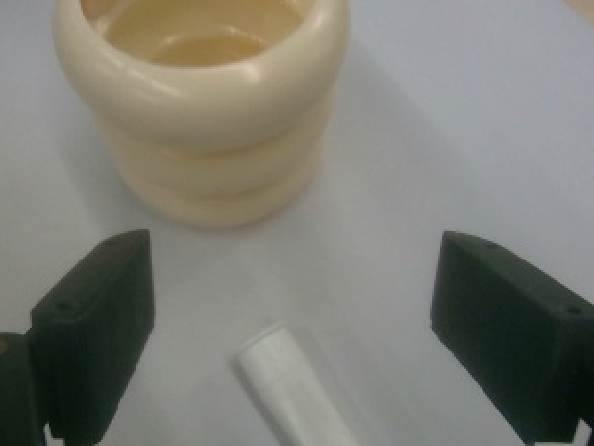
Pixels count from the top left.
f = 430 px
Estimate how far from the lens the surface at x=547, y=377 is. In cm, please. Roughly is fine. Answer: 7 cm
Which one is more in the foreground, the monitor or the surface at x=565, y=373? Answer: no monitor in this image
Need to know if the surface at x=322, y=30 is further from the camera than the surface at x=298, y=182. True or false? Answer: false
